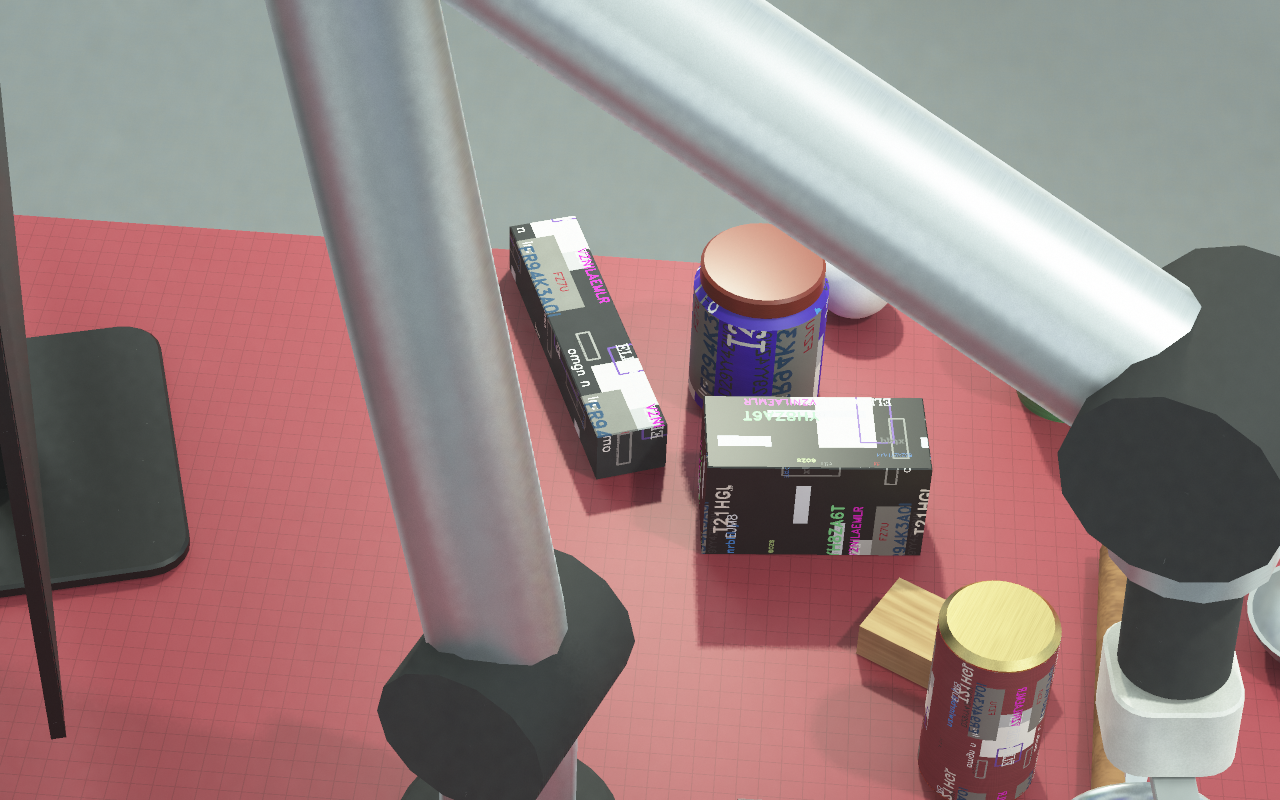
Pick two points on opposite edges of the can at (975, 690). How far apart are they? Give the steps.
True size ≈ 6.5 cm
Edges: (928, 683), (1048, 701)
Size in the image = sqrt((1048 - 928)^2 + (701 - 683)^2) = 121 px
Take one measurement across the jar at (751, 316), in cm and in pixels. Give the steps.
True size ≈ 8.3 cm
Edges: (692, 313), (825, 321)
Size in the image = sqrt((825 - 692)^2 + (321 - 313)^2) = 133 px
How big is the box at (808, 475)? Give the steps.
True size ≈ 13.7 cm
Edges: (698, 474), (931, 477)
Size in the image = sqrt((931 - 698)^2 + (477 - 474)^2) = 233 px
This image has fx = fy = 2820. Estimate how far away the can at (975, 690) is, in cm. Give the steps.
Distance = focal length * true size / size in the image = 2820 * 6.5 / 121 = 151.5 cm
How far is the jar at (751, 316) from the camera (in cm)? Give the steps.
Distance = focal length * true size / size in the image = 2820 * 8.3 / 133 = 176.0 cm
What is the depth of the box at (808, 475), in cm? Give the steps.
Distance = focal length * true size / size in the image = 2820 * 13.7 / 233 = 165.8 cm
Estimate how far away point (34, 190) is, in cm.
298.0
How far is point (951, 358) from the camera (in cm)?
184.0
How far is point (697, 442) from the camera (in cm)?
177.5
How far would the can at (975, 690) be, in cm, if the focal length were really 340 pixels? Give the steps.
Distance = focal length * true size / size in the image = 340 * 6.5 / 121 = 18.3 cm
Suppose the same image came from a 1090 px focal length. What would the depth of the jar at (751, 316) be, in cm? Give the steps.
Distance = focal length * true size / size in the image = 1090 * 8.3 / 133 = 68.0 cm
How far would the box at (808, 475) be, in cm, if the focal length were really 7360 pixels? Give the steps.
Distance = focal length * true size / size in the image = 7360 * 13.7 / 233 = 432.8 cm
